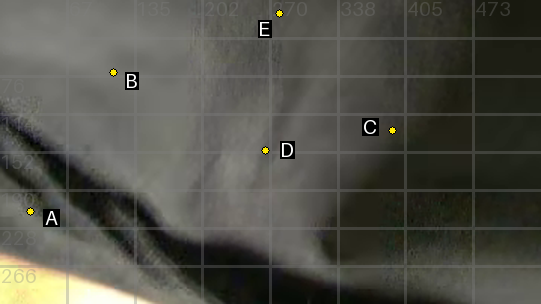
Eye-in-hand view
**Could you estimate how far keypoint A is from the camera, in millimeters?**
127

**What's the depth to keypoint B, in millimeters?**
101

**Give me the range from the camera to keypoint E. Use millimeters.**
79

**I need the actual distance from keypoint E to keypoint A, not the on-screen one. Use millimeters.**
89

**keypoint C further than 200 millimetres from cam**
nope

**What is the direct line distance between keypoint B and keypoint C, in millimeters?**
57

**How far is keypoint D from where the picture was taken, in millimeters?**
95

